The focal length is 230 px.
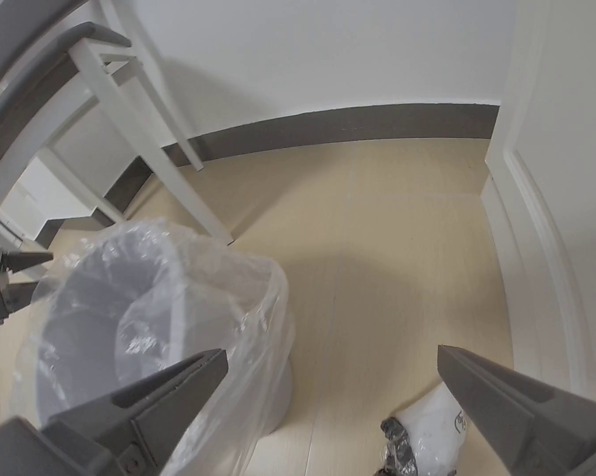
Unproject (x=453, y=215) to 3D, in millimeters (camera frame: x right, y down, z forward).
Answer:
(277, -40, 351)

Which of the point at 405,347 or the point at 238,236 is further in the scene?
the point at 238,236

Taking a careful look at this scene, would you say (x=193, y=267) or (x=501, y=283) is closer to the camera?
(x=193, y=267)

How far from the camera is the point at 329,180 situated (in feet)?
1.624

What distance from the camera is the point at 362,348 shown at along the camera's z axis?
11.42 inches

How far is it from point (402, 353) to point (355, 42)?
0.556 m

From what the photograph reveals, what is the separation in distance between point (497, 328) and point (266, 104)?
2.150 feet

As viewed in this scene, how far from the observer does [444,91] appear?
38.2 centimetres

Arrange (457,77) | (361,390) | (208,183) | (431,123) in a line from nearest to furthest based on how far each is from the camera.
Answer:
(361,390) → (457,77) → (431,123) → (208,183)

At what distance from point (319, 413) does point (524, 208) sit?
36.2cm

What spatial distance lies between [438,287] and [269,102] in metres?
0.546

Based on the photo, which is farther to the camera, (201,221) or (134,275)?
(201,221)

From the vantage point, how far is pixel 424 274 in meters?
0.316

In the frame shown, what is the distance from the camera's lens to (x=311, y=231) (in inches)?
16.97

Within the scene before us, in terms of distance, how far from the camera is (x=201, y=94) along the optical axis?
0.533 metres

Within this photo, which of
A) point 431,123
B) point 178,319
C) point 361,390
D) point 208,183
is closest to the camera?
point 178,319

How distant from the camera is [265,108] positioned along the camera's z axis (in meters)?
0.539

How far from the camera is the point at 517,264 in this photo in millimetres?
211

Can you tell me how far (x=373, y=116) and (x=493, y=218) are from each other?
349 millimetres

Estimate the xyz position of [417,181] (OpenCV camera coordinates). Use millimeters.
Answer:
(241, -116, 419)

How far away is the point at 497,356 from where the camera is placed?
214 millimetres

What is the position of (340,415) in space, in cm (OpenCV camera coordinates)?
(4.8, 23.1, 24.8)

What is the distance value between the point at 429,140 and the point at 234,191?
506 millimetres
